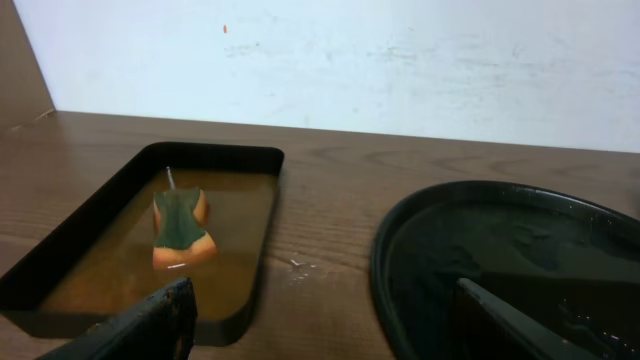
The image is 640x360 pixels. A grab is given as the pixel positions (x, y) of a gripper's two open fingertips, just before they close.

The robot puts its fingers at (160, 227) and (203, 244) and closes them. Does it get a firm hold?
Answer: No

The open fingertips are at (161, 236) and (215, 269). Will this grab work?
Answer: No

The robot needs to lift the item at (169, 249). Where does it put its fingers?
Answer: [[147, 238], [210, 227]]

